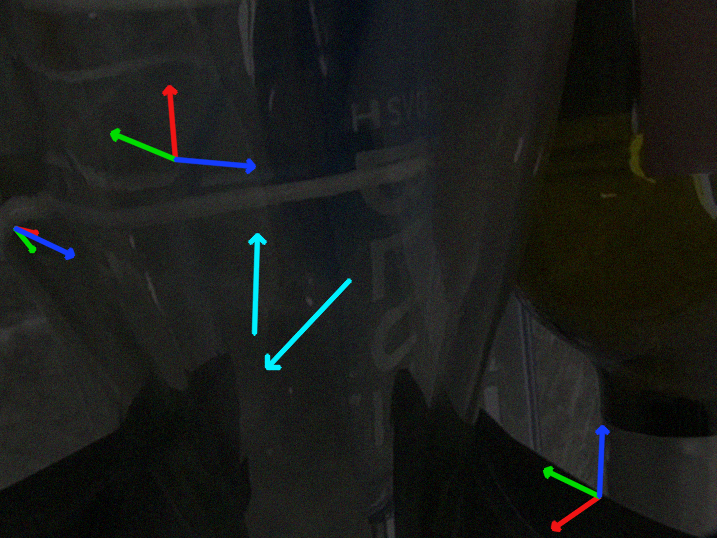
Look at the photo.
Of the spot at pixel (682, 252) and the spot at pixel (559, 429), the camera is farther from the spot at pixel (559, 429).
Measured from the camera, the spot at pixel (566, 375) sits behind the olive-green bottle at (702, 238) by 0.239 m.
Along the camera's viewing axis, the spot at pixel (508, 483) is 0.090 m out.
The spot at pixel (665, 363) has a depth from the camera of 0.137 m.
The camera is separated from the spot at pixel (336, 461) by 0.115 m.
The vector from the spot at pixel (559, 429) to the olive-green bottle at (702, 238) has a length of 0.259 m.
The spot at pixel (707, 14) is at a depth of 0.107 m.
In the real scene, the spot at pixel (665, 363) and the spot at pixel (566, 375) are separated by 0.229 m, point to point.
